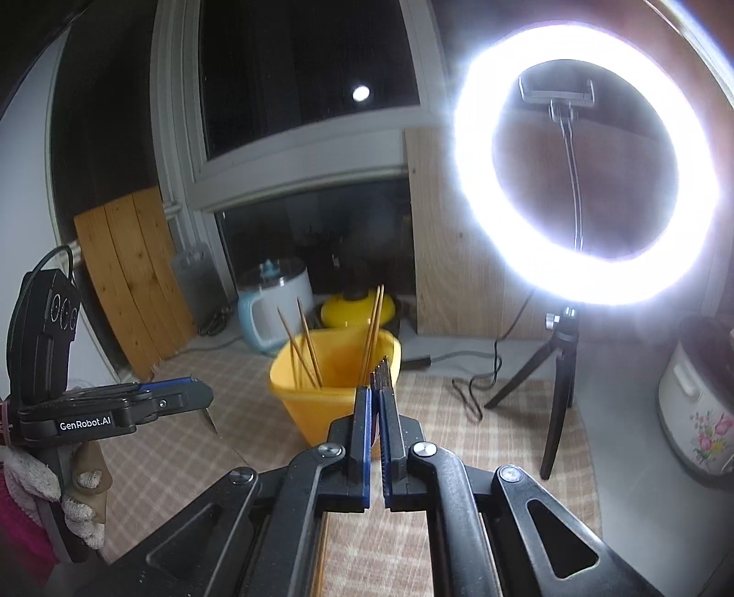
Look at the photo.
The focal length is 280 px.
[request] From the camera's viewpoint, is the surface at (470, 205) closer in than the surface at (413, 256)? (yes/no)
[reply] Yes.
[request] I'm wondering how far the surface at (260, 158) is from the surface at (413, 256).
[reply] 43.5 centimeters.
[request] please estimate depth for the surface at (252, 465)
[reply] 34.5 centimeters.
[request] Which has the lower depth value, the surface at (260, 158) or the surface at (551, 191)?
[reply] The surface at (551, 191).
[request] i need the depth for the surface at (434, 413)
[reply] 39.9 centimeters.
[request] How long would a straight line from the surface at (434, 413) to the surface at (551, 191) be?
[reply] 43.5 centimeters.
